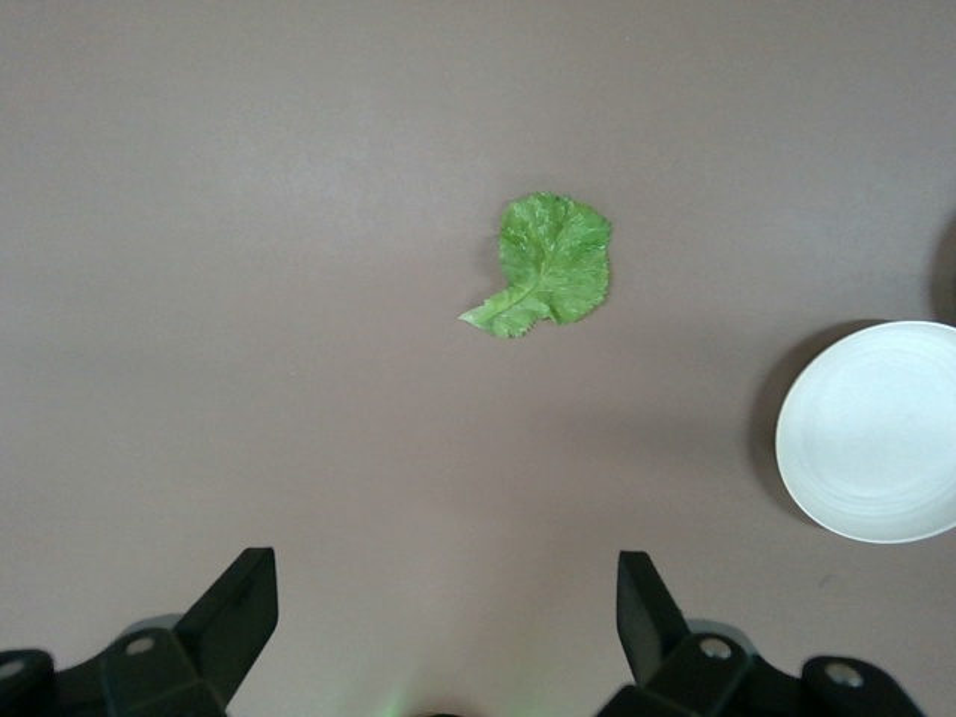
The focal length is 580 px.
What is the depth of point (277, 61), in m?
0.57
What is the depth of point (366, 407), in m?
0.64
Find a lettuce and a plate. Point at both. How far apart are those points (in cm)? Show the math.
Lettuce: pixel (553, 245), depth ≈ 57.6 cm
Plate: pixel (868, 414), depth ≈ 58.0 cm
Gap across the image ≈ 36.1 cm
Depth gap = 58.0 − 57.6 = 0.4 cm
Distance = √(gap across the image² + depth gap²) = √(36.1² + 0.4²) = 36.1 cm
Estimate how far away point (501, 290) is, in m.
0.59
